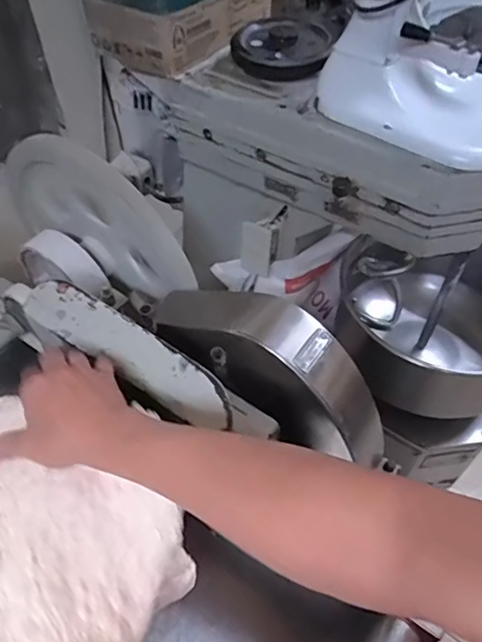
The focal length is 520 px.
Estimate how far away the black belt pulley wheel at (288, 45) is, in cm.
99.8
